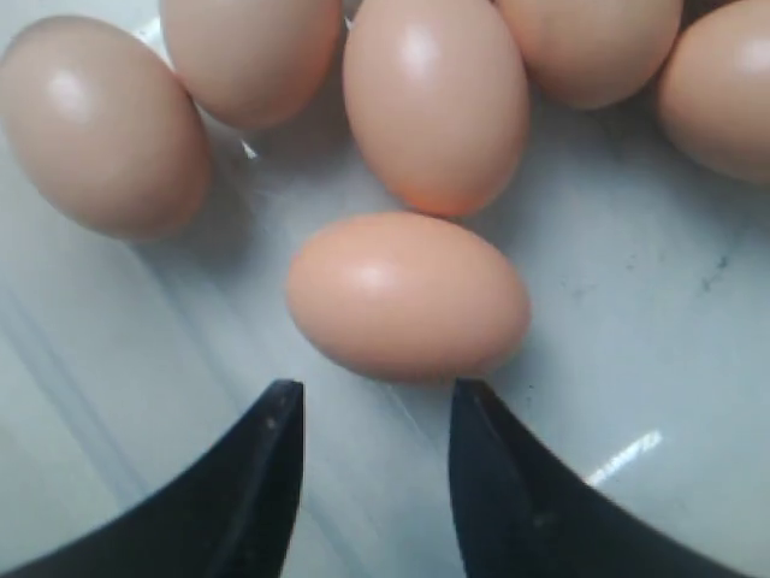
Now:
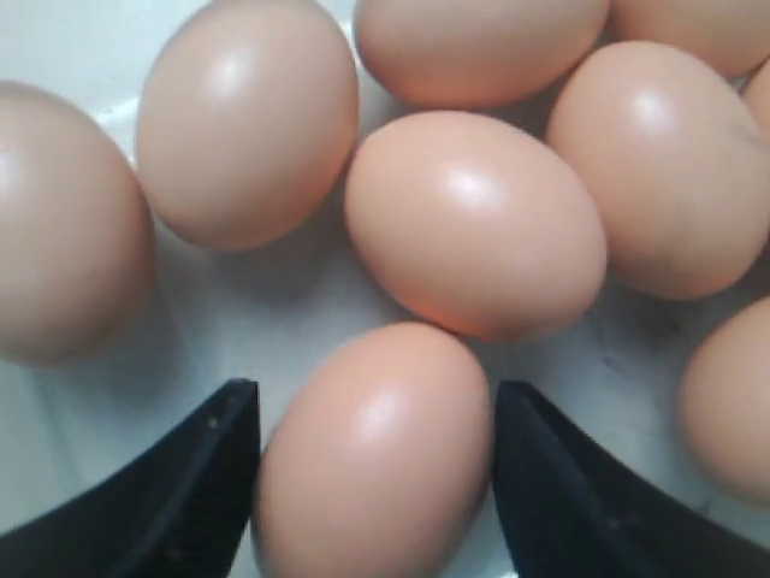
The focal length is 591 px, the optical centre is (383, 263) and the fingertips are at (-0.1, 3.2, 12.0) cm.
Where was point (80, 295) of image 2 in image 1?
[154, 172]
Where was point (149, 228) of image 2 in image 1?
[193, 114]
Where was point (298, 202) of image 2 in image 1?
[301, 79]
